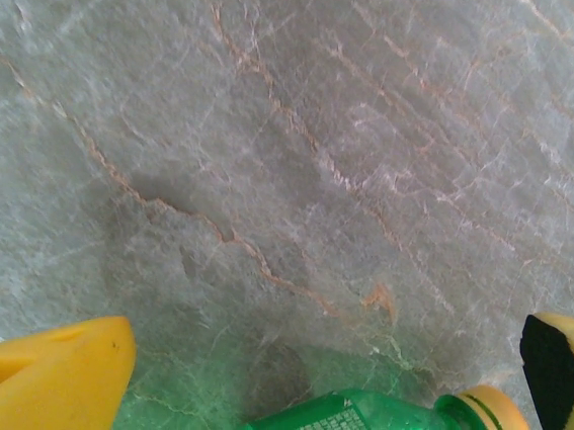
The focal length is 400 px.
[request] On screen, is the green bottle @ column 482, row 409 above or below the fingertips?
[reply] below
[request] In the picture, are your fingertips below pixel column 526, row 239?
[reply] yes
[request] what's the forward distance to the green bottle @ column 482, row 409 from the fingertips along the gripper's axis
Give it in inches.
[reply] around 1.0 inches
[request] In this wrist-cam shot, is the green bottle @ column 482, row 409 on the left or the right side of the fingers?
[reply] right
